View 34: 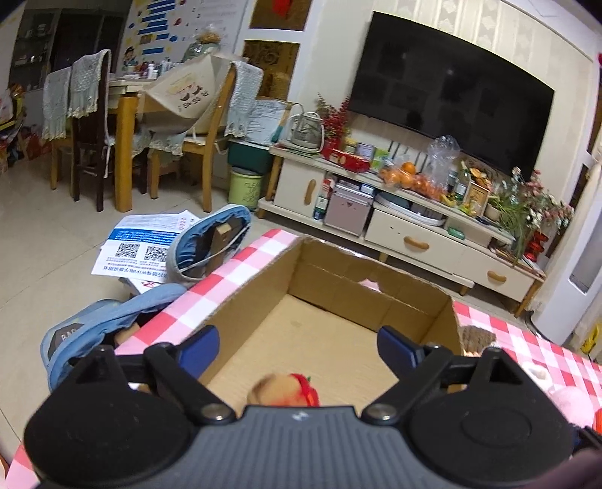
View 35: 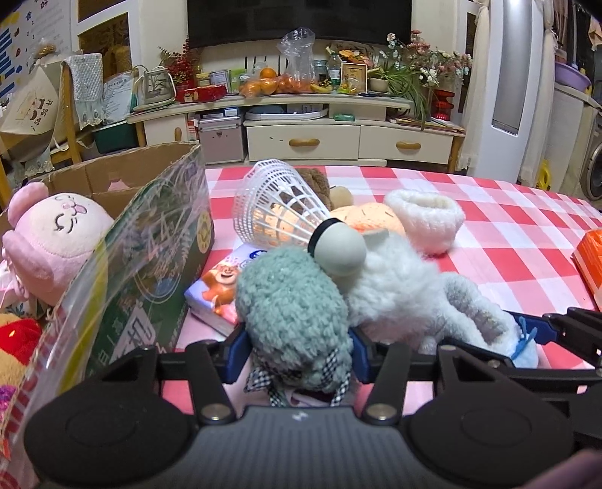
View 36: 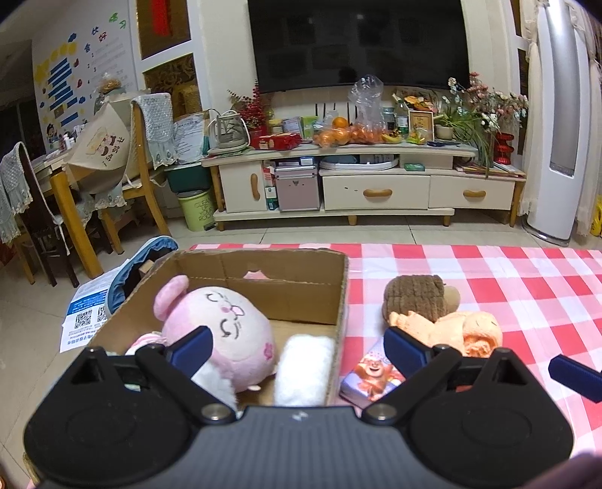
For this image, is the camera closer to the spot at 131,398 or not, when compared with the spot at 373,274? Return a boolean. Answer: true
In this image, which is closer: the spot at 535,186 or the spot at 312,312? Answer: the spot at 312,312
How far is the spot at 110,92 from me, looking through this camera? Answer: 1.118 m
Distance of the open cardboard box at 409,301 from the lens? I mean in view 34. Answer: 0.317 m
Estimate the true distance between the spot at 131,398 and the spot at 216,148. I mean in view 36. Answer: 1.446 m
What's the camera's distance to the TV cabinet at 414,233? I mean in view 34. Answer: 1.265 m
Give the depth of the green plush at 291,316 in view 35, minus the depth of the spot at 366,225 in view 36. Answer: -1.220 m
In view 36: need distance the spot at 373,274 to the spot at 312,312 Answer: 0.126 m
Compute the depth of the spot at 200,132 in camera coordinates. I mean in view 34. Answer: 1.262 m
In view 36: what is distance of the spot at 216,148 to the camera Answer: 1.301 m
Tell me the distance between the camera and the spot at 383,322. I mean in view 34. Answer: 0.340 m
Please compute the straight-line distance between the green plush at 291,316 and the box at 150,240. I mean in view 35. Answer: 0.087 m
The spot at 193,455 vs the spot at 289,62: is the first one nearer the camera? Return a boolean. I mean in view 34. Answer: true
